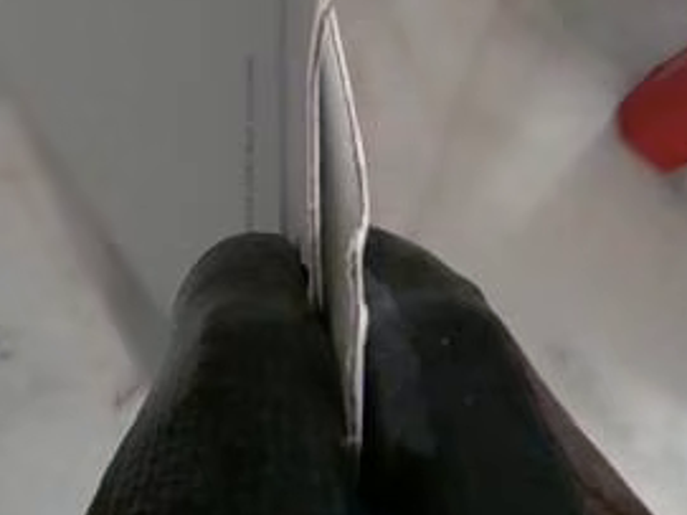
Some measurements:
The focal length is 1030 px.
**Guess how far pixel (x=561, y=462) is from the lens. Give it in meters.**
0.066 meters.

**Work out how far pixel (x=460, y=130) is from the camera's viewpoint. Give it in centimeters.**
84.9 centimeters.

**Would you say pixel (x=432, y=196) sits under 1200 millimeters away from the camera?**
Yep.

